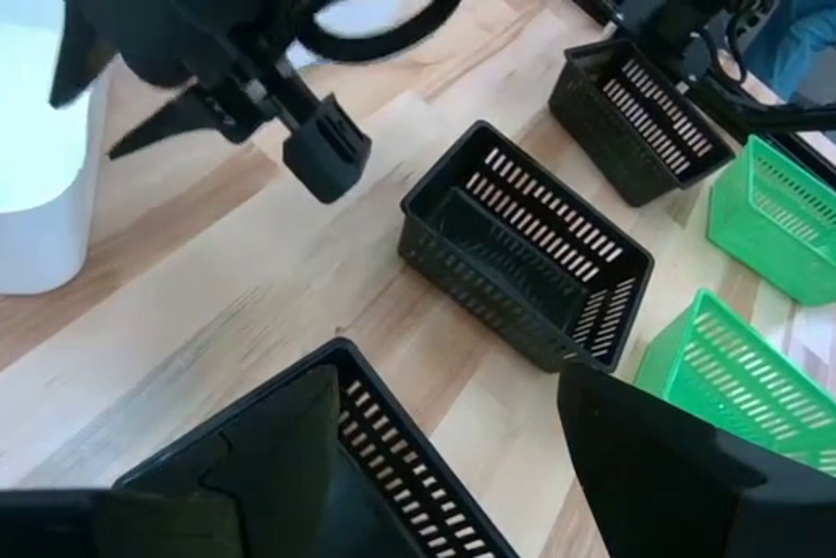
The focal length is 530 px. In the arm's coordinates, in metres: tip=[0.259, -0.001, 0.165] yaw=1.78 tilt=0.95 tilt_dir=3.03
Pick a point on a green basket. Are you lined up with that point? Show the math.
Green basket: at (712, 369)
Spot straight below the gripper: (271, 508)
Offset right in the image: about 0.316 m
Offset up in the image: about 0.114 m
Image right, in the arm's axes = (cos(yaw), sin(yaw)) = (cos(1.78), sin(1.78)) = (-0.208, 0.978)
Image up, in the arm's axes = (-sin(yaw), cos(yaw)) = (-0.978, -0.208)
Move = offset right * image right + offset up * image up = 0.316 * (-0.208, 0.978) + 0.114 * (-0.978, -0.208) = (-0.177, 0.285) m
New position = tip + move = (0.259, -0.001) + (-0.177, 0.285) = (0.082, 0.284) m
Distance to move = sqrt((-0.177)^2 + 0.285^2) = 0.335 m
Lined up (within 0.02 m)? 0.335 >= 0.02, so no
